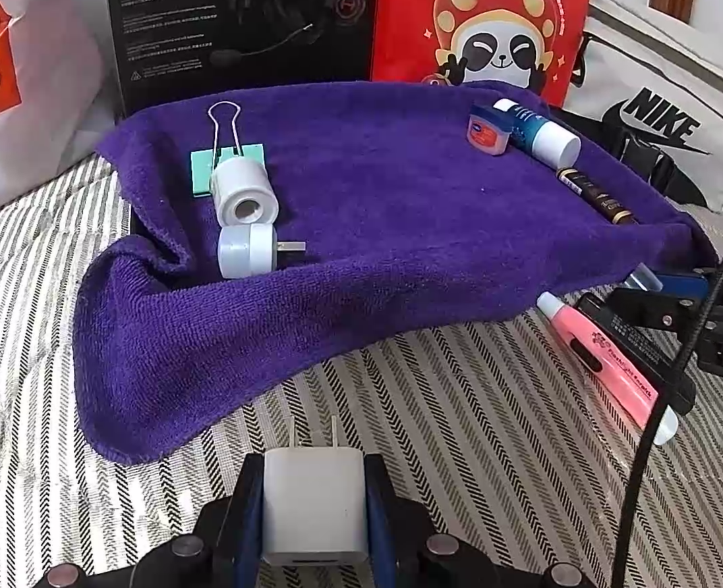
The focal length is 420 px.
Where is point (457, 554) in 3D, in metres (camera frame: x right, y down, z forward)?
(0.021, 0.051, 0.070)

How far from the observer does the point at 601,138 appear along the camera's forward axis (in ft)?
1.25

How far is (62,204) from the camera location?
0.22 metres

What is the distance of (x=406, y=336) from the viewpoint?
16.3cm

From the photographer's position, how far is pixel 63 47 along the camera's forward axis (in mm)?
188

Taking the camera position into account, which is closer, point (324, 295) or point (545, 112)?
point (324, 295)

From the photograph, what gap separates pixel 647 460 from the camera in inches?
5.23

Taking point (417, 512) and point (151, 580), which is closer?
point (151, 580)

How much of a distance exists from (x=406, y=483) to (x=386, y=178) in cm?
17.9

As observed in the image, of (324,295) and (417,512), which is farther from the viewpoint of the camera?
(324,295)

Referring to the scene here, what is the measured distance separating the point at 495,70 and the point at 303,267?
13.11 inches

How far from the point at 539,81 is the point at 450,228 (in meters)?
0.29

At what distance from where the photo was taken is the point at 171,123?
0.24 metres

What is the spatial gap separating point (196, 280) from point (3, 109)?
18.9cm

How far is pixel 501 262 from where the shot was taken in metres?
0.15

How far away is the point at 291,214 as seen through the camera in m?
0.21

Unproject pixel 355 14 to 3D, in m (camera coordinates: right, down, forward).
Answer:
(0.003, -0.234, 0.288)

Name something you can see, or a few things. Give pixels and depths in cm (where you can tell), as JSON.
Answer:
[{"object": "purple towel", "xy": [388, 244]}, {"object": "mint binder clip", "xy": [201, 173], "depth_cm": 21.1}]
